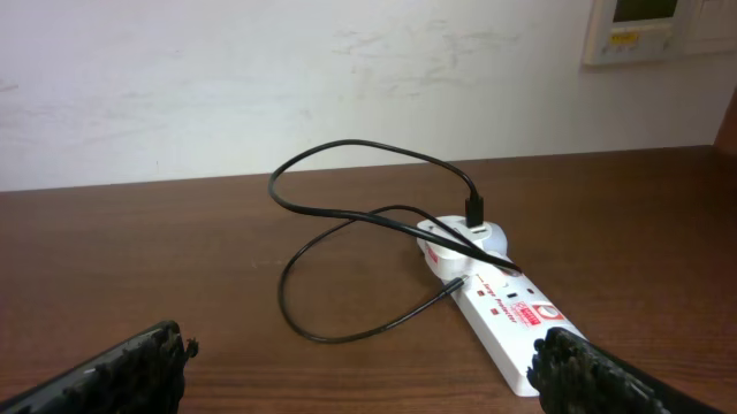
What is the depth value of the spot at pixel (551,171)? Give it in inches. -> 22.1 inches
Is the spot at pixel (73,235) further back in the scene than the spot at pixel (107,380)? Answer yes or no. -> yes
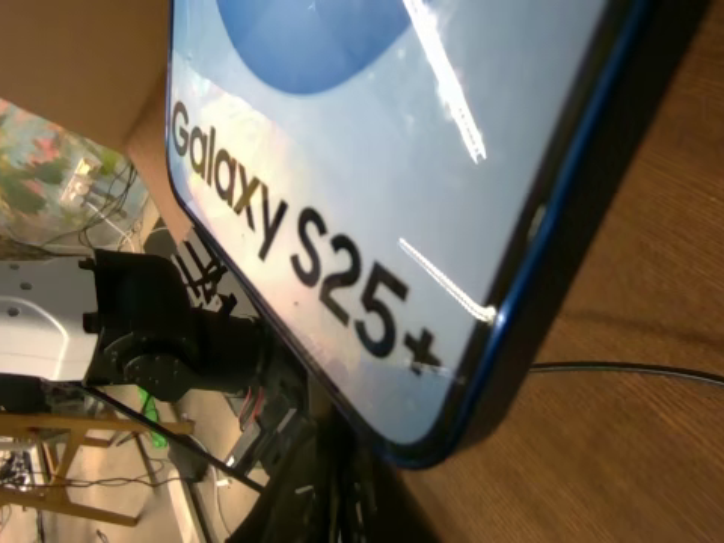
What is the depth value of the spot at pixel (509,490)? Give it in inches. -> 11.2 inches
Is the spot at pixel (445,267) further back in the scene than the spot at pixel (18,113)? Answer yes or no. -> no
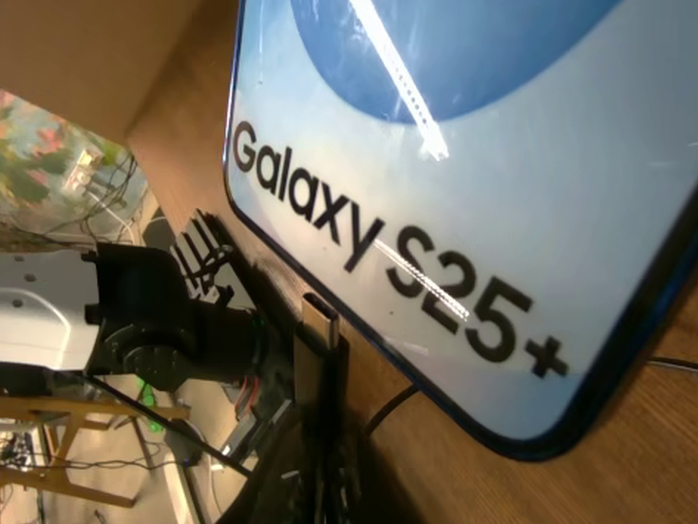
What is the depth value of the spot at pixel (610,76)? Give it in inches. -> 1.6 inches
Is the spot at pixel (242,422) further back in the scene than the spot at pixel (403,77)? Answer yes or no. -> yes
